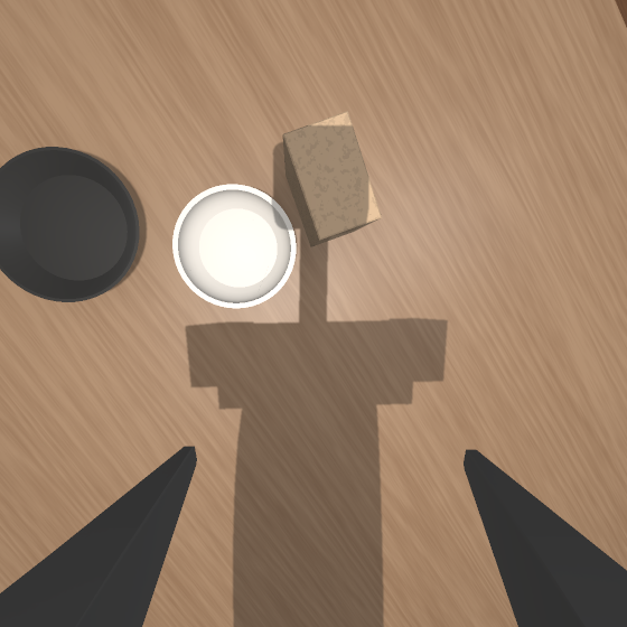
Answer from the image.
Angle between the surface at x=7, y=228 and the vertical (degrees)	40
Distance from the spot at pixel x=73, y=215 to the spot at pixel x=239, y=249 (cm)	13
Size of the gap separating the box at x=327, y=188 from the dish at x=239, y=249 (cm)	1
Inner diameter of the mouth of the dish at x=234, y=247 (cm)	9
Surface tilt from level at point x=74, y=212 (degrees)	0
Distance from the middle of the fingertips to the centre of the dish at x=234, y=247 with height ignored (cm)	9
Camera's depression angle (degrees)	81
